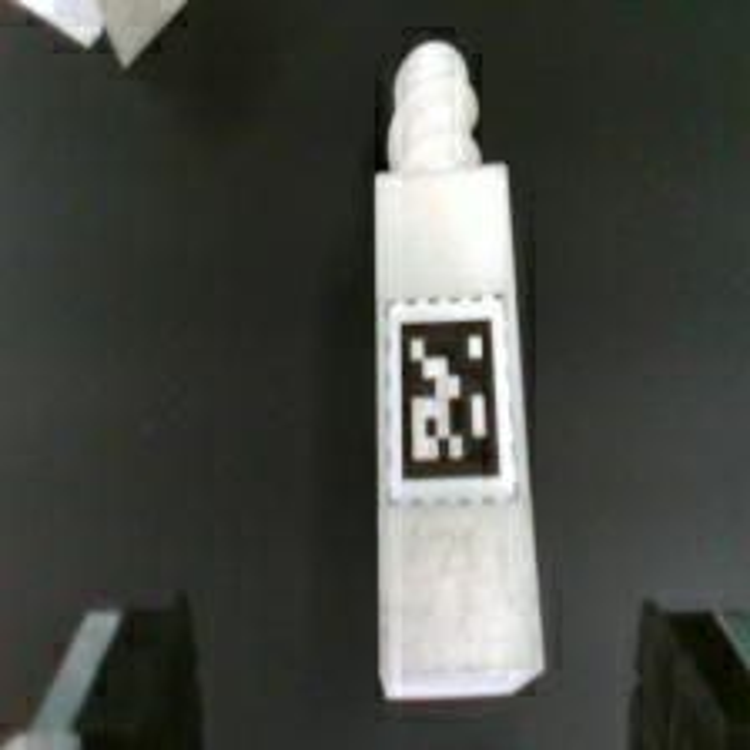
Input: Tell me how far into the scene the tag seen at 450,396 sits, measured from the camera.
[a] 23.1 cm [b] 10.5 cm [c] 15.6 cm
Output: b
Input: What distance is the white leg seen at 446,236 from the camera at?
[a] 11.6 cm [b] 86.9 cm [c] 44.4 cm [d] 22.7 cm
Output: a
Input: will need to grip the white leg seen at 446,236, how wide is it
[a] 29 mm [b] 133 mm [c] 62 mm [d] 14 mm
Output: a
